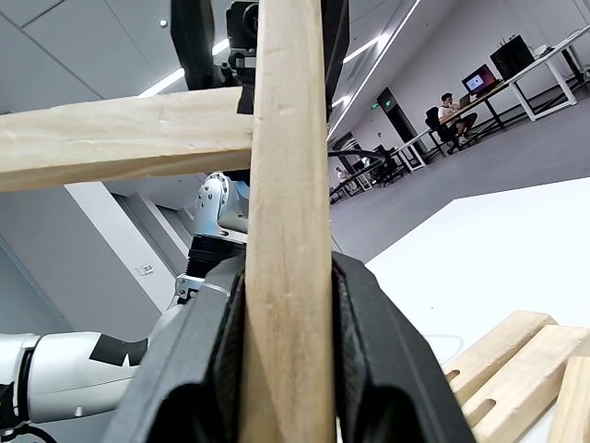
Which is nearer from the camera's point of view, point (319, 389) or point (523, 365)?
point (319, 389)

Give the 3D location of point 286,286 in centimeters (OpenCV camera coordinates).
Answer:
(-0.2, 1.2, 7.1)

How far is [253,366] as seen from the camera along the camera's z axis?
65 millimetres

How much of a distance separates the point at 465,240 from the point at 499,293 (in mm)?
201

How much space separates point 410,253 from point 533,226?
0.779ft

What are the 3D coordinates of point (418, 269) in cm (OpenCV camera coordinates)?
(24.2, 6.0, 53.8)

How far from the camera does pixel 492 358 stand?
23.9cm

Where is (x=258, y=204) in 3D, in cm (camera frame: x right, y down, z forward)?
(-1.0, -1.0, 7.9)

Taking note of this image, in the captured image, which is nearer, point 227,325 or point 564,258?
point 227,325

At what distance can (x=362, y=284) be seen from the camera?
7.1 centimetres

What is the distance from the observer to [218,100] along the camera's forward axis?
0.12m

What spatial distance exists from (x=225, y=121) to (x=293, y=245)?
7.2 centimetres

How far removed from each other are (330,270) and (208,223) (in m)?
0.20

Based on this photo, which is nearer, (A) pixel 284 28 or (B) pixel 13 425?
(A) pixel 284 28

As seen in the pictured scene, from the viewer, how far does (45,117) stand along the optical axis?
0.11 meters

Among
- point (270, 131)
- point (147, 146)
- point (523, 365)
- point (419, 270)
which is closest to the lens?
point (270, 131)

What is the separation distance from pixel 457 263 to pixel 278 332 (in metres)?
0.50

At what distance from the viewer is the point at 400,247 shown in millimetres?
706

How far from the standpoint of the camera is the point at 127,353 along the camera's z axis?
11.35 inches

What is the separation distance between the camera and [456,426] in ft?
0.15

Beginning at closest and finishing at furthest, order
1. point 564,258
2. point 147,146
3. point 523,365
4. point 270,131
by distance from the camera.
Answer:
point 270,131, point 147,146, point 523,365, point 564,258

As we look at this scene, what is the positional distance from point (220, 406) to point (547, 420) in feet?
0.85

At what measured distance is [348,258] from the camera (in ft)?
0.27
